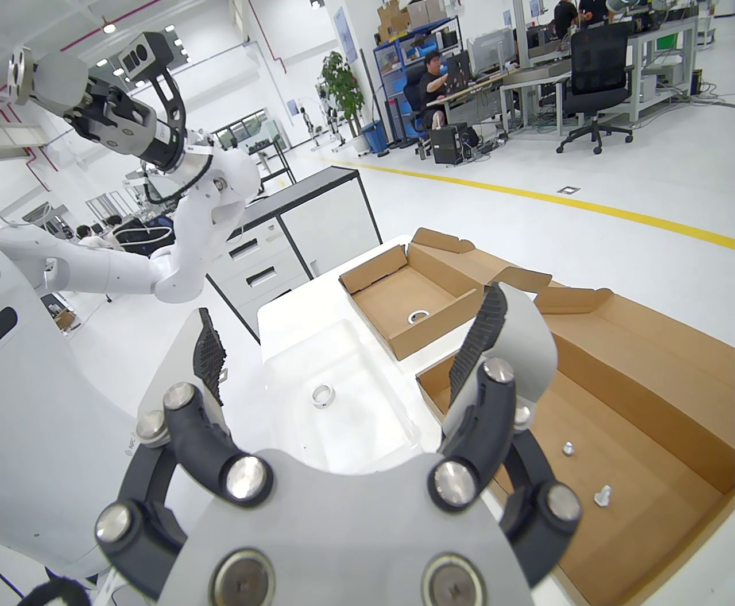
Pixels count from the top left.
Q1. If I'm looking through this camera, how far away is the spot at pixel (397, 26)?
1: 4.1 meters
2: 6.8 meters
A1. 1

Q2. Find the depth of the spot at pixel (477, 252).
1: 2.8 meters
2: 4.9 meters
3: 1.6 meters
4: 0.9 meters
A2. 4

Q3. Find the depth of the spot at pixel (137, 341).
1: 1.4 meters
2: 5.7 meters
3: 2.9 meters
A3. 3

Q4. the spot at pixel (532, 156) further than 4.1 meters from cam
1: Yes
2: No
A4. 2

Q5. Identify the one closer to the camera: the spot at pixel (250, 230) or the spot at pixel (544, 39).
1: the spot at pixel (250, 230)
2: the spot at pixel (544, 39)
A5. 1

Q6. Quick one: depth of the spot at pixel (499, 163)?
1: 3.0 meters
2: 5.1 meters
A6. 1

